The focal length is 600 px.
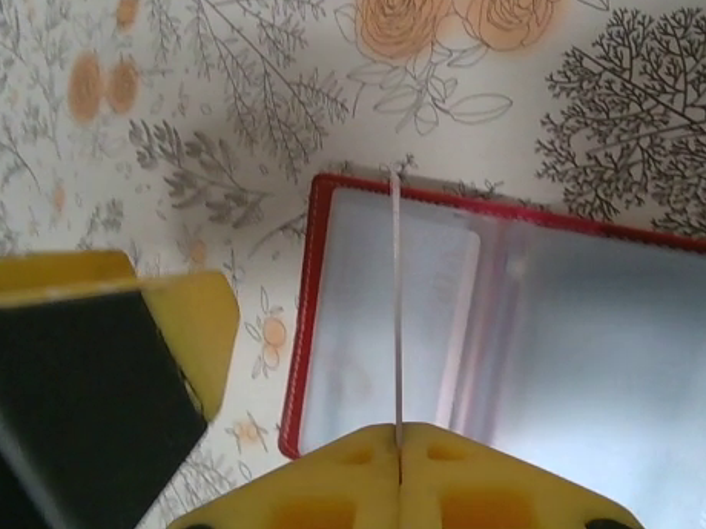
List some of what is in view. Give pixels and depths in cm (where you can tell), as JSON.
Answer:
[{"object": "credit card", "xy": [398, 302]}, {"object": "open card holder", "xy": [617, 318], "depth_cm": 14.7}]

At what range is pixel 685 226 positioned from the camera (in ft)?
0.450

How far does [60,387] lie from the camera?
11.9 cm

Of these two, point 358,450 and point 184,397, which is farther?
point 184,397

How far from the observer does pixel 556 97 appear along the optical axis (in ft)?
0.513

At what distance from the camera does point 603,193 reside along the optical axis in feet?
0.491

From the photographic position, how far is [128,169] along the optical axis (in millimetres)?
303

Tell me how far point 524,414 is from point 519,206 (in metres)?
0.058

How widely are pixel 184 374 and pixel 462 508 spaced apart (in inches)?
3.18

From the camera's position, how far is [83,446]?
122 millimetres

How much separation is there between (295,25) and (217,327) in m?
0.126

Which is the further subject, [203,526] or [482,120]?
[482,120]

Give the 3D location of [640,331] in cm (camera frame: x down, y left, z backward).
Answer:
(1.7, -7.1, -14.4)

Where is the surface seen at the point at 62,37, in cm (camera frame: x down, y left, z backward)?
(-13.2, 16.8, -34.8)

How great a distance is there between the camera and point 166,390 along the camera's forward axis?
0.133m

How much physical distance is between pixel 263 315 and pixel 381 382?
62 millimetres

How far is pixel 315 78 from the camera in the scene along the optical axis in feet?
0.707

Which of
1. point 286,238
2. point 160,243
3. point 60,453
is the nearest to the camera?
point 60,453
